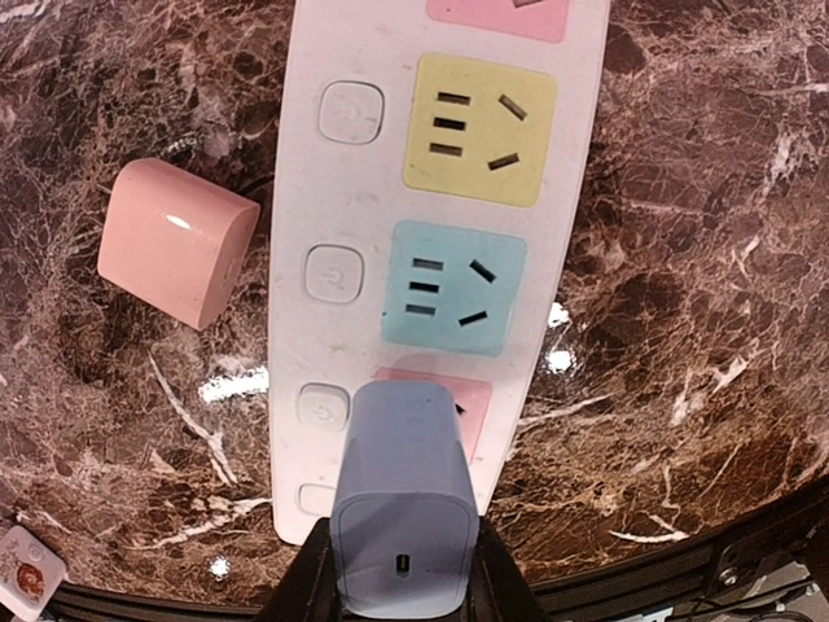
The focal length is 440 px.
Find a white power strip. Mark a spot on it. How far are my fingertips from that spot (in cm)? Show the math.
Where the fingertips would meet: at (403, 537), depth ≈ 9.4 cm
White power strip: at (435, 126), depth ≈ 9.9 cm
Ahead = object depth − fingertip depth = 9.9 − 9.4 = 0.5 cm
Right of the fingertips ≈ 0.8 cm
Down from the fingertips ≈ -9.6 cm
Straight-line distance = √(ahead² + right² + down²) = √(0.5² + 0.8² + (-9.6)²) = 9.6 cm
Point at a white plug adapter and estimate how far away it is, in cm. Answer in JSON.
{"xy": [404, 518], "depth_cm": 7.3}
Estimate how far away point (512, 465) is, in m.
0.173
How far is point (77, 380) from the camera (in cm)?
17.2
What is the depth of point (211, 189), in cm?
12.0
